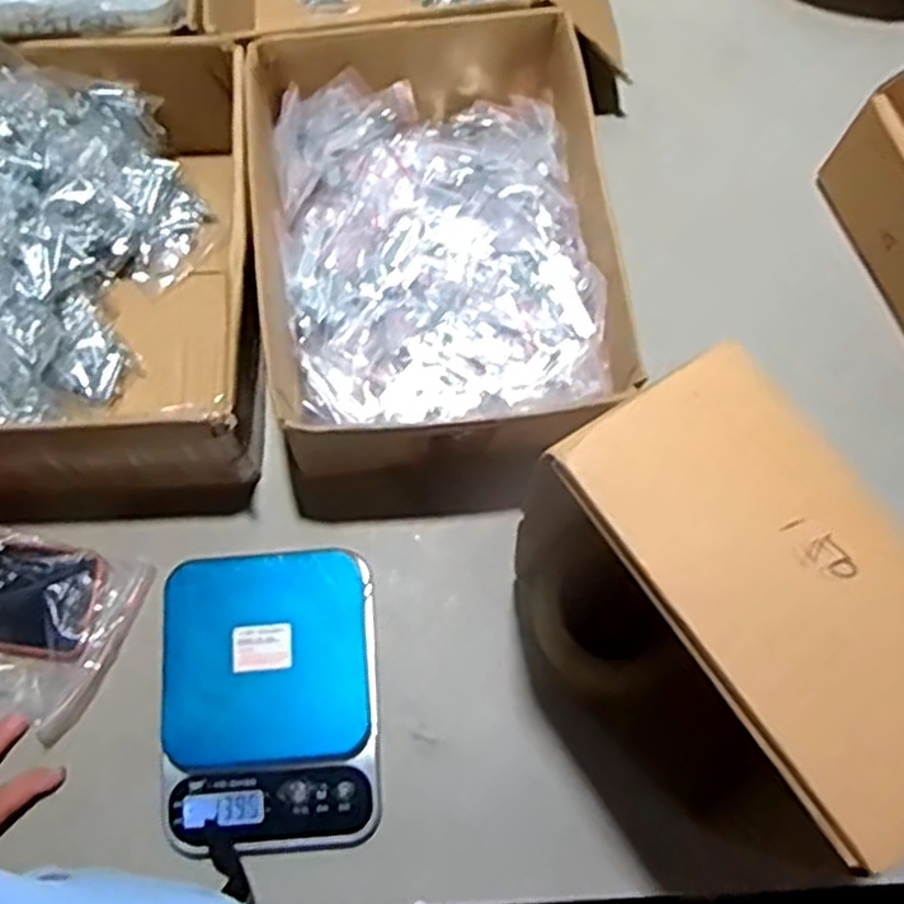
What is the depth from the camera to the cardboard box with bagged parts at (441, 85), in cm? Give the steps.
Opposite edges: (412, 20), (465, 452)
Actual size parallel to the image plane ≈ 32.9 cm
Apparent size = √((465 − 412)² + (452 − 20)²) = 435 px
Focal length ≈ 870 px
Distance from the camera = focal length × actual size ÷ apparent size = 870 × 32.9 ÷ 435 = 65.8 cm
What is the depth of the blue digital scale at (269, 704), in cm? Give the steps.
Opposite edges: (269, 552), (269, 853)
Actual size parallel to the image plane ≈ 20.8 cm
Apparent size = 853 − 552 = 301 px
Distance from the camera = focal length × actual size ÷ apparent size = 870 × 20.8 ÷ 301 = 60.1 cm
